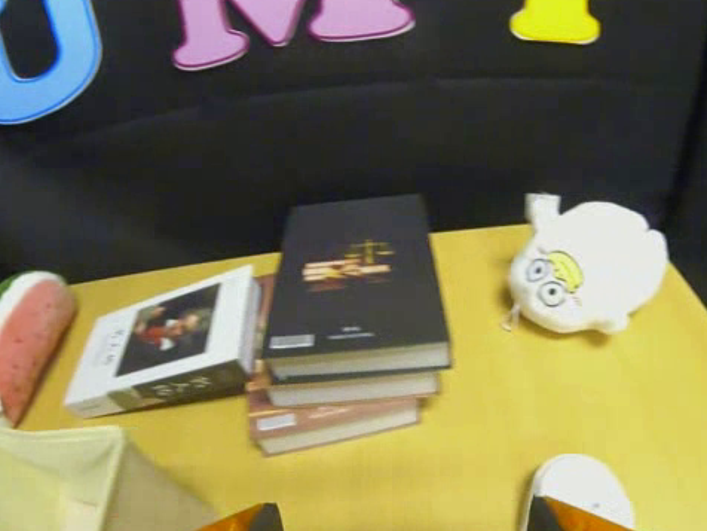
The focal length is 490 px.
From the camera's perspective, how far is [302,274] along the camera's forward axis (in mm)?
496

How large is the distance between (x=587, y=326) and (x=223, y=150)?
599mm

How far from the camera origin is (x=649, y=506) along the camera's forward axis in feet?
0.997

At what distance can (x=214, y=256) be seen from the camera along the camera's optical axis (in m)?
0.853

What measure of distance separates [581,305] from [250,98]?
1.853ft

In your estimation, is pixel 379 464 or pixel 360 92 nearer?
pixel 379 464

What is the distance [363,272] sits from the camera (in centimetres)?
48.5

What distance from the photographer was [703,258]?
802 millimetres

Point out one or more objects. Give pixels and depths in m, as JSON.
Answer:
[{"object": "wooden table", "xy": [392, 507], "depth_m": 0.373}, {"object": "white-covered book", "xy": [165, 344], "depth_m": 0.522}, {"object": "white plush toy", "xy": [585, 265], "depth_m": 0.474}, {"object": "watermelon-slice plush", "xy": [15, 344], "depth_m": 0.543}, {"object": "cream fabric storage box", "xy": [15, 515], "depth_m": 0.331}, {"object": "white shoe", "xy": [578, 490], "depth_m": 0.317}]

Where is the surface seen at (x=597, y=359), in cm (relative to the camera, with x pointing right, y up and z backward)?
(26.1, -11.1, -46.6)

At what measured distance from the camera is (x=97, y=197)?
29.99 inches

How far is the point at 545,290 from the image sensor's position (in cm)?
49.5

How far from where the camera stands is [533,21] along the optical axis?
0.628 metres

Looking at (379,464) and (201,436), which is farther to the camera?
(201,436)

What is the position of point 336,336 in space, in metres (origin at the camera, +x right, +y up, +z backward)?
(-0.015, -0.068, -0.407)

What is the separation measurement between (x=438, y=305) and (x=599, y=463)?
0.212 metres

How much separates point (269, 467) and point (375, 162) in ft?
1.785

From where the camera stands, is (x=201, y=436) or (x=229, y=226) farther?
(x=229, y=226)
